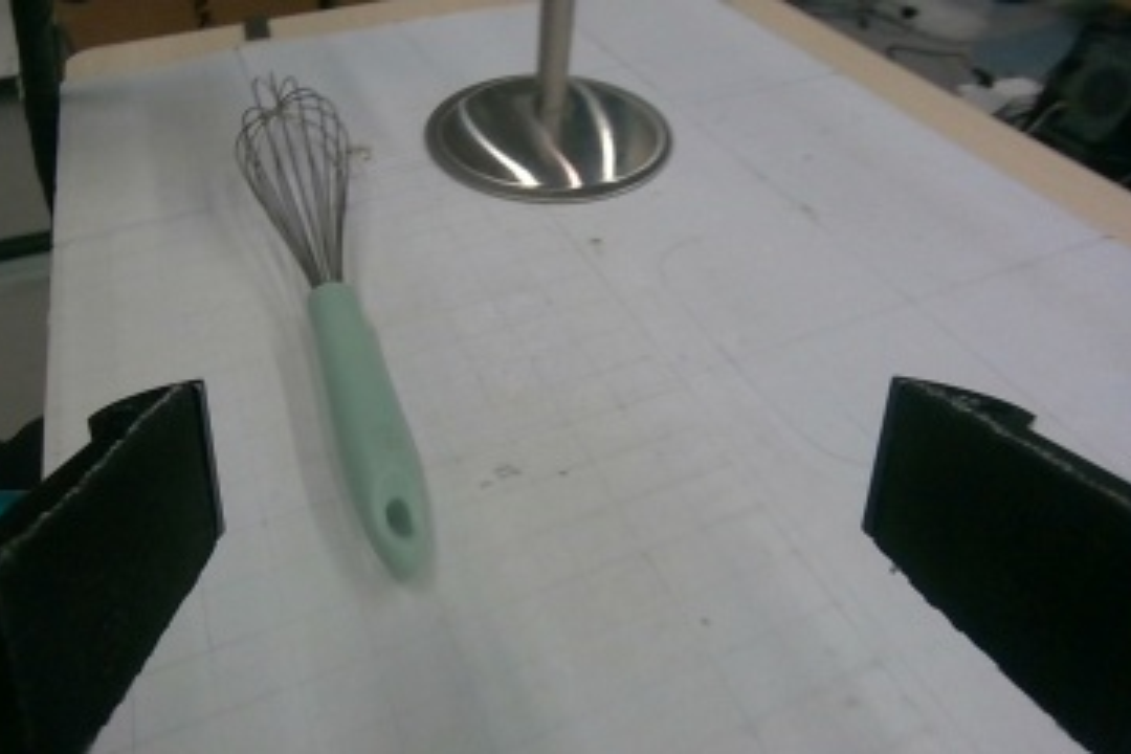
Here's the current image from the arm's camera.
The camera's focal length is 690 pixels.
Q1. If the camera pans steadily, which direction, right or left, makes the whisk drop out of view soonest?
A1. right

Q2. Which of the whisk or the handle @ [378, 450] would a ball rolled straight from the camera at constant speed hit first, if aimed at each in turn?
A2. the handle

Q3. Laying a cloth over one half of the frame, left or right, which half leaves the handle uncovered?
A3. right

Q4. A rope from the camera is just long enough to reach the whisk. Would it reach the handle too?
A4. yes

